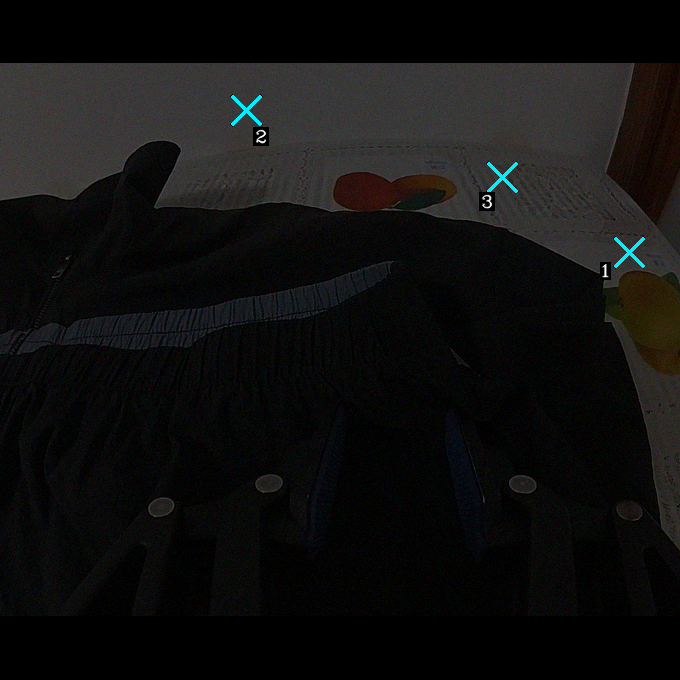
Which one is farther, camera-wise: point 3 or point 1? Point 3.
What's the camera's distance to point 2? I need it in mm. It's 253 millimeters away.
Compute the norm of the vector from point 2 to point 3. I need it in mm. approx 213 millimeters
